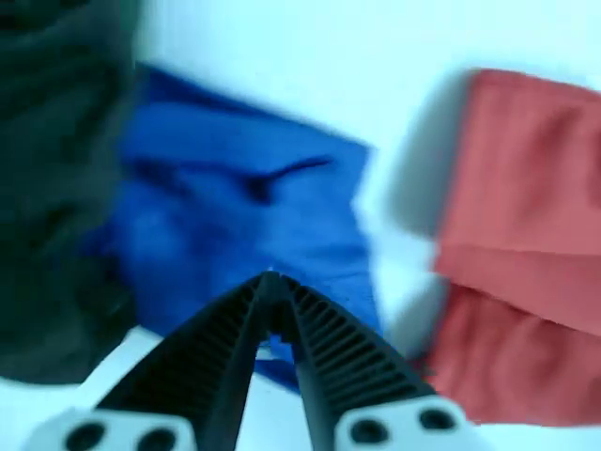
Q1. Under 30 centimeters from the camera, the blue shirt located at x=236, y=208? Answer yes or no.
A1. Yes

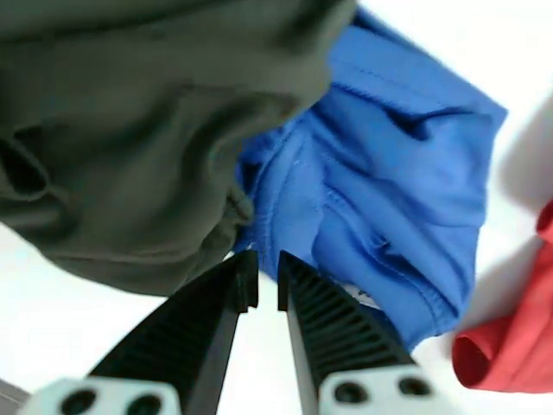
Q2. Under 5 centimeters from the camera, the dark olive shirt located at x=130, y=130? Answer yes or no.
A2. No

